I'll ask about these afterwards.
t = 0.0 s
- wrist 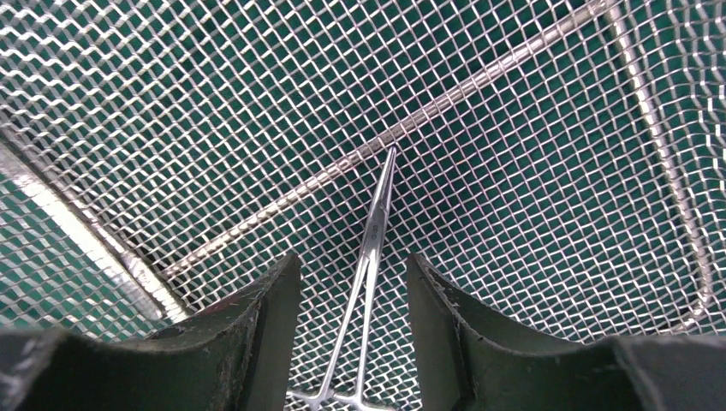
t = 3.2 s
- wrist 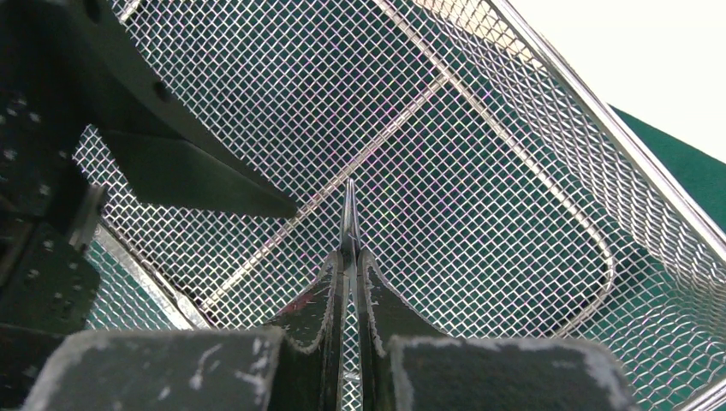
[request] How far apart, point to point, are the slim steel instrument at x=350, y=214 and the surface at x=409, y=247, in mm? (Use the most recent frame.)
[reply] 87 mm.
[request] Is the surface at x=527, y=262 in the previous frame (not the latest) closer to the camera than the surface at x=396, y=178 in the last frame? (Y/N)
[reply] Y.
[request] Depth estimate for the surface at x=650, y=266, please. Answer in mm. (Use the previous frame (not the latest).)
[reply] 155 mm.
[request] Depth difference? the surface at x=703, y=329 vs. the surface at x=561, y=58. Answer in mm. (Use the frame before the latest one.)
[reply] 42 mm.
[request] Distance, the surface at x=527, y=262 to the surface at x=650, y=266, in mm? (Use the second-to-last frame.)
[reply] 52 mm.
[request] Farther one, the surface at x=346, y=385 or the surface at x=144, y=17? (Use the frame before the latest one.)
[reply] The surface at x=346, y=385.
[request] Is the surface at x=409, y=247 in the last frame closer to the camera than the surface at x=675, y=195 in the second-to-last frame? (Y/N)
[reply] N.
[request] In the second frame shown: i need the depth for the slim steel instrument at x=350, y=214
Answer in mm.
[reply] 135 mm.
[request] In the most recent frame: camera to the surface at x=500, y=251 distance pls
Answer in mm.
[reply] 208 mm.
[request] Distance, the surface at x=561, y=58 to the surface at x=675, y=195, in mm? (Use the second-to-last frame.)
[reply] 73 mm.
